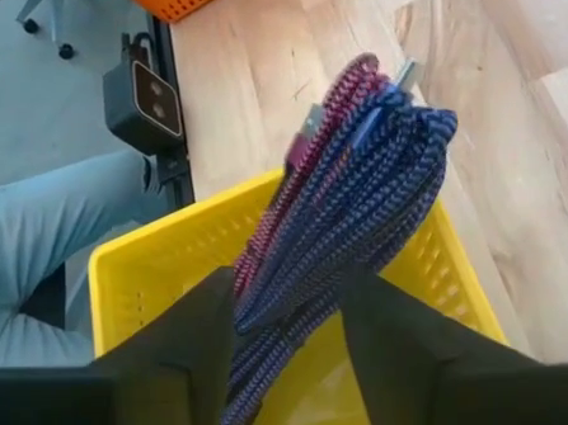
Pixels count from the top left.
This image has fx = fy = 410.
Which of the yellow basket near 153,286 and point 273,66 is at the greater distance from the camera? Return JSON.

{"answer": "point 273,66"}

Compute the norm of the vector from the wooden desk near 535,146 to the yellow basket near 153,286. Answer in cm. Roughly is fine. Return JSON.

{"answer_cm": 20}

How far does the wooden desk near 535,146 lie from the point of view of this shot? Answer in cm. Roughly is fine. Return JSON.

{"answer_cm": 21}

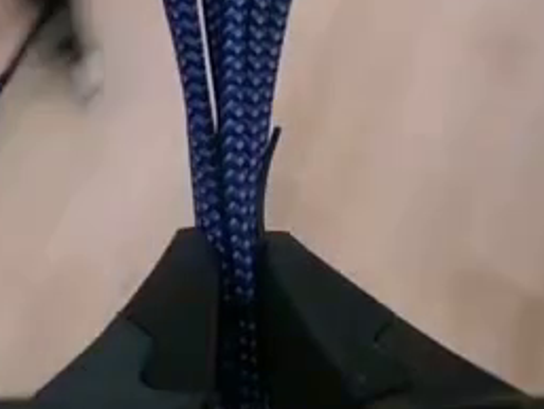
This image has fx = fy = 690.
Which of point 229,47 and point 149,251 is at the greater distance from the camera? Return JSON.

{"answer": "point 149,251"}

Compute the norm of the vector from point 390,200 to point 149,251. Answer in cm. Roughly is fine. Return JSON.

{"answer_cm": 11}

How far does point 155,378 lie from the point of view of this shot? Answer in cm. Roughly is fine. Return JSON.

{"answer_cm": 6}

